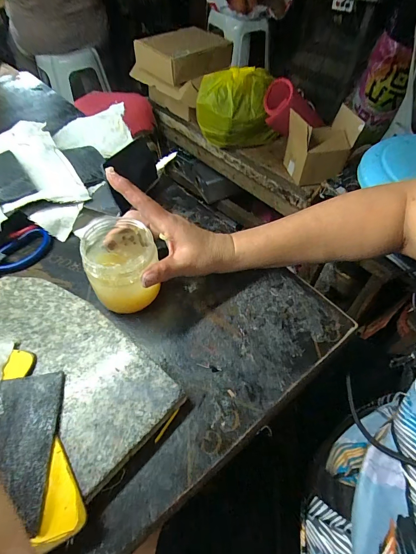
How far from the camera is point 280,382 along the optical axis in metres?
0.301

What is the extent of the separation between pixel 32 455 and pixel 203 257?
0.754ft

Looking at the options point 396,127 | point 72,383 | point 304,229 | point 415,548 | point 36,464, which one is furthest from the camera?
point 396,127

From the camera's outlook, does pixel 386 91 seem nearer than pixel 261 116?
No

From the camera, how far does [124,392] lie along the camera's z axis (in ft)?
0.909

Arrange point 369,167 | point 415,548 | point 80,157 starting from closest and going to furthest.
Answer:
point 415,548 < point 80,157 < point 369,167

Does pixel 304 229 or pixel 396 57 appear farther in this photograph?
pixel 396 57

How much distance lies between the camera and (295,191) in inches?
36.59

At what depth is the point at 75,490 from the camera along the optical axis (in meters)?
0.229

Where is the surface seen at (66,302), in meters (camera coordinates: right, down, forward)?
(-0.157, 0.029, 0.340)

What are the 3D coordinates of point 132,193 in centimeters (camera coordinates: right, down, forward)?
(-7.6, -8.3, 31.4)

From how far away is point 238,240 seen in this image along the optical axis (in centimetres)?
36.0

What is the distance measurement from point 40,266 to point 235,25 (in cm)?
176.8

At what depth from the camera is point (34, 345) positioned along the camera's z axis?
0.308 m

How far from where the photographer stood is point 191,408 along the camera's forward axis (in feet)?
0.940

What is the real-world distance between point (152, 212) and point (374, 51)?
5.779 feet

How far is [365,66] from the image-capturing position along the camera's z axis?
162.0 centimetres

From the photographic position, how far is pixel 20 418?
0.833 feet

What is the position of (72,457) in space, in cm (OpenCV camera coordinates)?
(-11.0, 14.6, 24.4)

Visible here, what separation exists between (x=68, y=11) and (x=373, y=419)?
176.0 cm

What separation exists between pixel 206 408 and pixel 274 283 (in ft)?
0.545

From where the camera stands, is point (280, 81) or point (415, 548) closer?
point (415, 548)

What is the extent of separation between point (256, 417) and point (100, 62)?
1894mm
